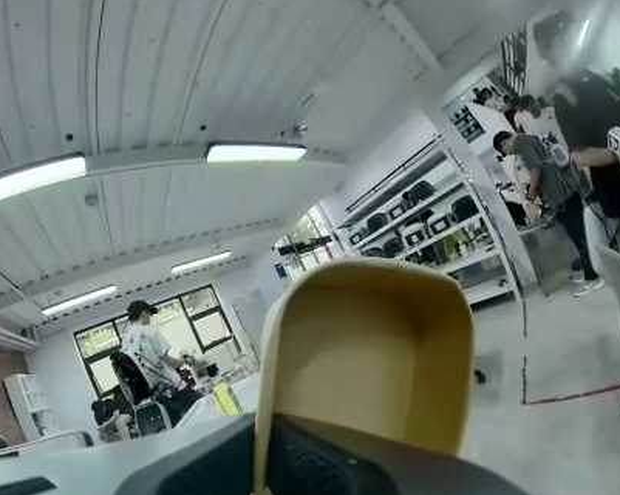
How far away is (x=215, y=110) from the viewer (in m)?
1.99

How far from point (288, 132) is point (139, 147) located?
170.8cm

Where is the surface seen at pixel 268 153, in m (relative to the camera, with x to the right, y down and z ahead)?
(-0.407, -0.989, 2.415)

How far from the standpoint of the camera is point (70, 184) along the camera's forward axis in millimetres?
1496

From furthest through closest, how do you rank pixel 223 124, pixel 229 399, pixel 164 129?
pixel 223 124, pixel 164 129, pixel 229 399

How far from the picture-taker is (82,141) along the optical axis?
4.327 ft

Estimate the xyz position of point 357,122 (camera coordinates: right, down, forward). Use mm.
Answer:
(736, -1831, 3416)

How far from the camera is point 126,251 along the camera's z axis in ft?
9.48

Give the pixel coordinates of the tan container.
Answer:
[376,344]

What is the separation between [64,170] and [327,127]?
2.98 metres

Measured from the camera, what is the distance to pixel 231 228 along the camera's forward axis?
170.66 inches

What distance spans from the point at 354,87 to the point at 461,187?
1.70 meters

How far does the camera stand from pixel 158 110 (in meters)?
1.61

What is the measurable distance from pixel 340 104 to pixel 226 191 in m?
1.88

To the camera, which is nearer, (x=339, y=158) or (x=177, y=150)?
(x=177, y=150)

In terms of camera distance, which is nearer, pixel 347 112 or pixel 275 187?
pixel 347 112

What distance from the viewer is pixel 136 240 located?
9.414 feet

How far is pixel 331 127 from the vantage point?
323.3 cm
